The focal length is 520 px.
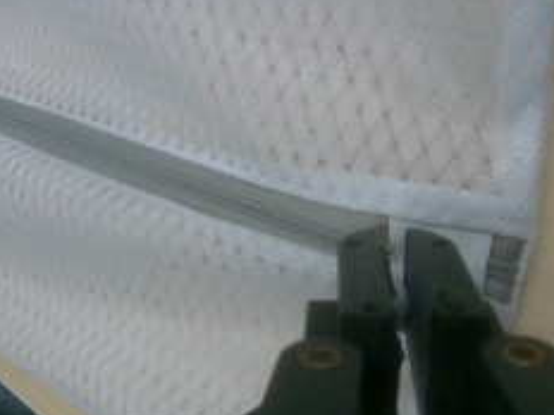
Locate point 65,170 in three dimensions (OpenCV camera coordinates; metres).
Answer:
(-0.082, -0.014, 0.217)

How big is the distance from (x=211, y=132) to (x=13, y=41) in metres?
0.12

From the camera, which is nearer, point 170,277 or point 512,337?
point 512,337

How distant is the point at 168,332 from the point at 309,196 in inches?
2.79

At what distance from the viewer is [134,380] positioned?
189 millimetres

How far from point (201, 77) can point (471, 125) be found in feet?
0.31

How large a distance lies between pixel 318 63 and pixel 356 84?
0.01 meters

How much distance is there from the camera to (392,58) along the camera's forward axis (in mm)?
146

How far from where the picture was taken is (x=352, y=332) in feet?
0.25

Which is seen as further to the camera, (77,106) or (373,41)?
(77,106)

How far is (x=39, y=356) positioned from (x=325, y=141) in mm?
147

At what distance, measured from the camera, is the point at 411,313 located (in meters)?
0.09

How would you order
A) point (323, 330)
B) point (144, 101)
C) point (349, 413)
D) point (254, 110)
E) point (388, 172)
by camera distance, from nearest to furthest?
point (349, 413)
point (323, 330)
point (388, 172)
point (254, 110)
point (144, 101)

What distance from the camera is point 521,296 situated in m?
0.12

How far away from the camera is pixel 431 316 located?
0.07 metres

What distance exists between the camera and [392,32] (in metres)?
0.15

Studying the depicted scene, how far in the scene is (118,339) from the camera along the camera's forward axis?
0.644 feet

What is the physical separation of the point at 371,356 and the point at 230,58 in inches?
4.91

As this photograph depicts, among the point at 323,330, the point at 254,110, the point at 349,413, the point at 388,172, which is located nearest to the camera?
the point at 349,413

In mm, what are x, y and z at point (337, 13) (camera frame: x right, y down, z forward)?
(18, -57, 154)

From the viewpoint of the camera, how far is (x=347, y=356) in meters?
0.07

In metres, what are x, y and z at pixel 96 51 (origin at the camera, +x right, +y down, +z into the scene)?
(-0.068, -0.060, 0.214)

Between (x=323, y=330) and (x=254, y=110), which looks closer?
(x=323, y=330)
